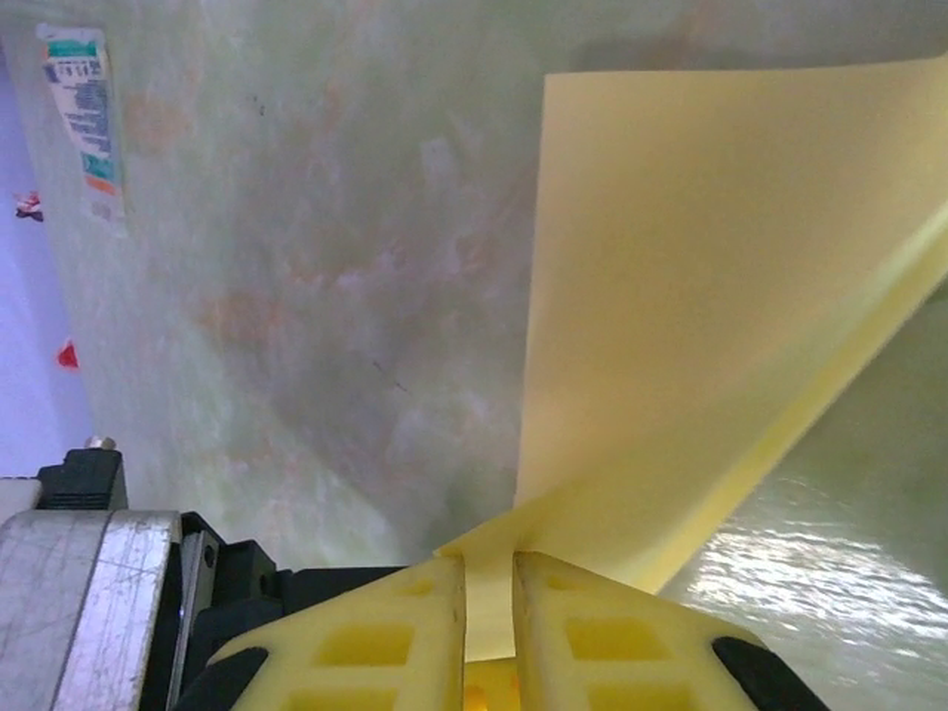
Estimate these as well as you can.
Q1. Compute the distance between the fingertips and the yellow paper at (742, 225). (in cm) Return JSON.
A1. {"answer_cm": 7.4}

